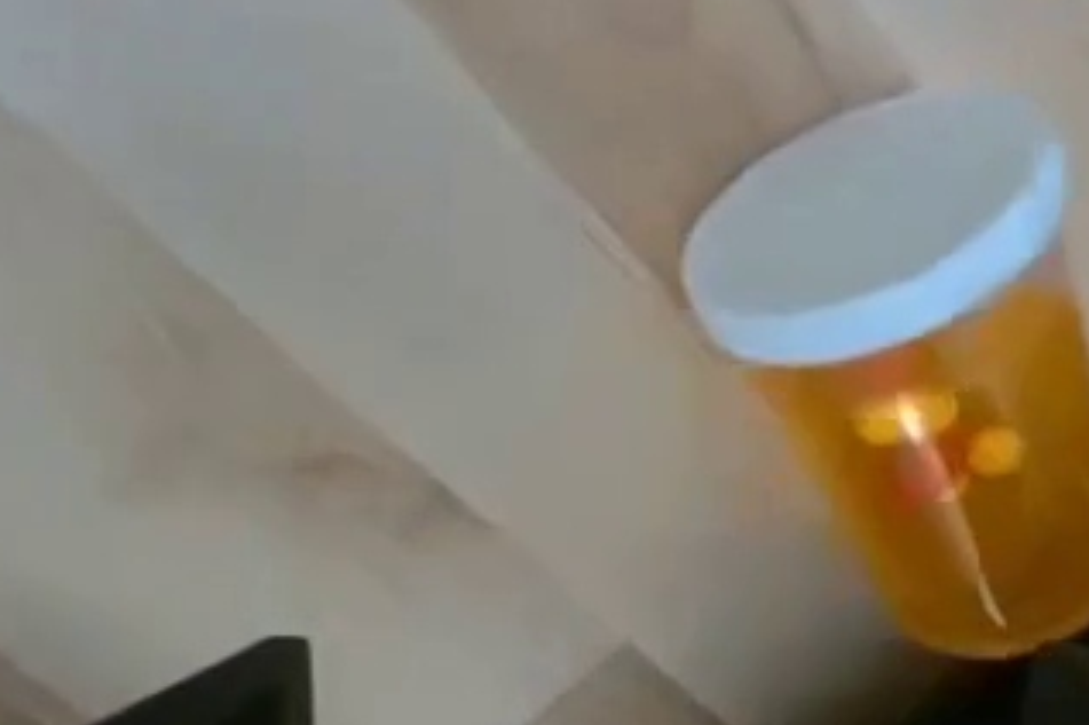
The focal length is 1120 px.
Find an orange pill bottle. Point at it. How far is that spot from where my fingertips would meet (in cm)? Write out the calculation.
Where the fingertips would meet: pixel (678, 686), depth ≈ 10.9 cm
Orange pill bottle: pixel (929, 386), depth ≈ 12.7 cm
Ahead = object depth − fingertip depth = 12.7 − 10.9 = 1.8 cm
Right of the fingertips ≈ 3.0 cm
Down from the fingertips ≈ -3.1 cm
Total distance = √(ahead² + right² + down²) = √(1.8² + 3.0² + (-3.1)²) = 4.7 cm
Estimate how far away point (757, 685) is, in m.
0.199
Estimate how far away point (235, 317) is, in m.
0.151
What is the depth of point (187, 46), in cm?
13.4
